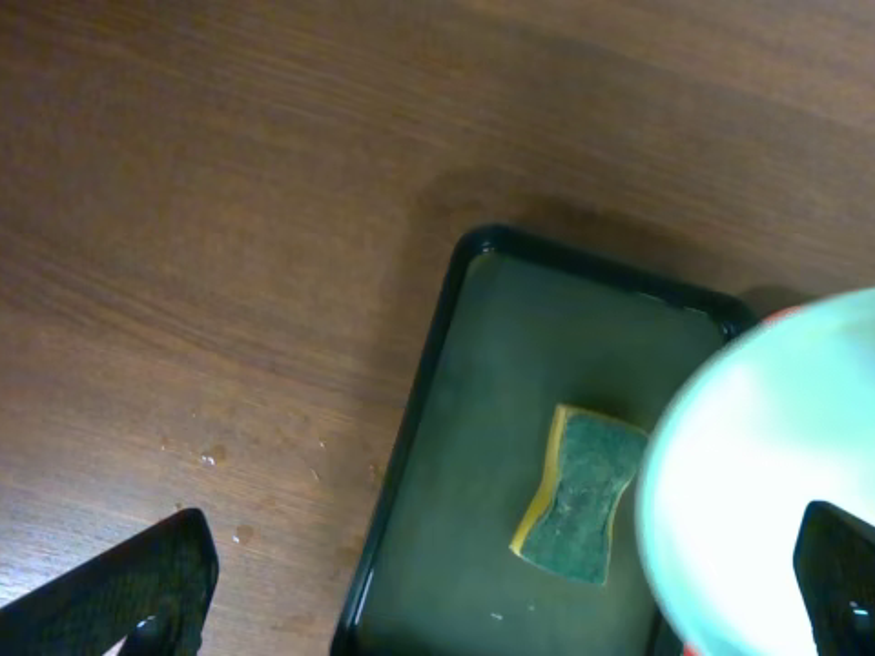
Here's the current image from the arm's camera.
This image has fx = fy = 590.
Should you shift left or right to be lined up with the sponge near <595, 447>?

For the sponge near <595, 447>, it's right.

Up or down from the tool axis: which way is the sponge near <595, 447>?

Go down.

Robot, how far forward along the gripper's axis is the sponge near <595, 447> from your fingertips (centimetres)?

Approximately 20.8 centimetres.

